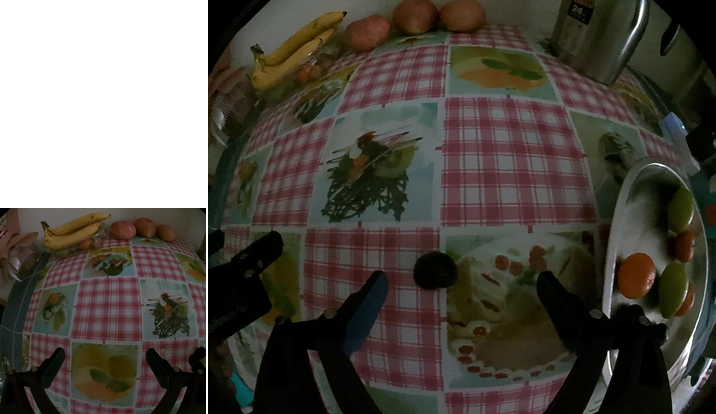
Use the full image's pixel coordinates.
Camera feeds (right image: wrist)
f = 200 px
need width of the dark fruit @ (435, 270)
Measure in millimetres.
26 millimeters

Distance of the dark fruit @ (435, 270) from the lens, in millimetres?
107 millimeters

